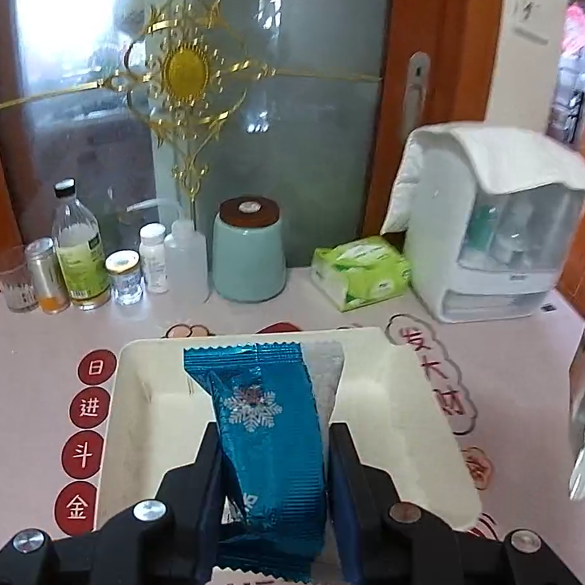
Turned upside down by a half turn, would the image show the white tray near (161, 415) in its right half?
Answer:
yes
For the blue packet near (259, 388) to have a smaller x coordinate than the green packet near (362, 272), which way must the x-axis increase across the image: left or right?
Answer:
right
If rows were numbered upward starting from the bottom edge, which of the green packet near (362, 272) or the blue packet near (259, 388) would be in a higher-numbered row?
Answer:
the green packet
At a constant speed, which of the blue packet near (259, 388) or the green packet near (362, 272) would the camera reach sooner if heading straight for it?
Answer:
the blue packet
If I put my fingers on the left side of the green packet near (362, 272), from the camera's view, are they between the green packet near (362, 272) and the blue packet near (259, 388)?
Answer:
yes
